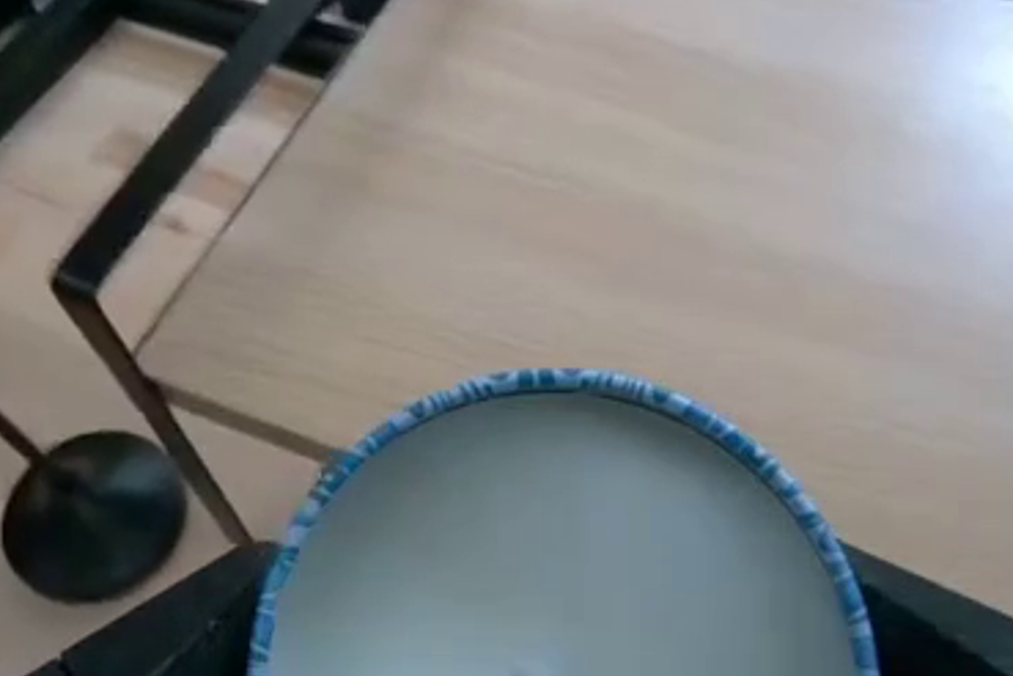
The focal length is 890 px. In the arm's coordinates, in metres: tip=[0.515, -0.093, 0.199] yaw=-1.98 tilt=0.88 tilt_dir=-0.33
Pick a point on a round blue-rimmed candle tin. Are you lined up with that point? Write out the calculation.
Round blue-rimmed candle tin: pixel (555, 658)
Where the gripper would land if lowered vertically: (553, 575)
Error right in the image ≈ 0.000 m
Error up in the image ≈ -0.014 m
Image right, in the arm's axes = (cos(yaw), sin(yaw)) = (cos(-1.98), sin(-1.98)) = (-0.398, -0.917)
Image up, in the arm's axes = (-sin(yaw), cos(yaw)) = (0.917, -0.398)
Move = error right × image right + error up × image up = 0.000 × (-0.398, -0.917) + (-0.014) × (0.917, -0.398) = (-0.013, 0.006) m
Target = tip + move = (0.515, -0.093) + (-0.013, 0.006) = (0.502, -0.087) m
Length of the move = √((-0.013)² + 0.006²) = 0.014 m
Lined up (within 0.02 m)? 0.014 < 0.02, so yes
